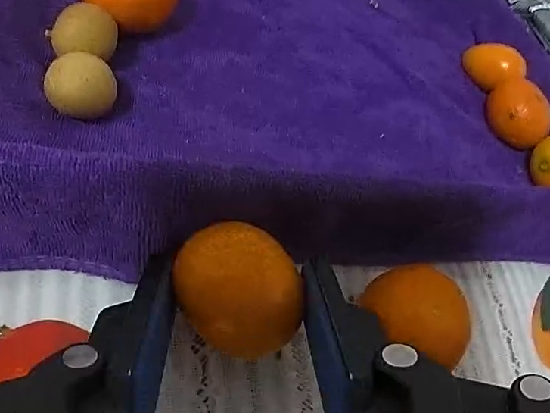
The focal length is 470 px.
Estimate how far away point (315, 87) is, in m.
0.21
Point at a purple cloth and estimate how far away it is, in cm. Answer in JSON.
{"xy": [302, 100], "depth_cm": 20.1}
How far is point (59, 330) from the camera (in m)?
0.12
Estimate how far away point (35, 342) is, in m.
0.11
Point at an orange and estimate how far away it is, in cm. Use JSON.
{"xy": [238, 288], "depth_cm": 10.3}
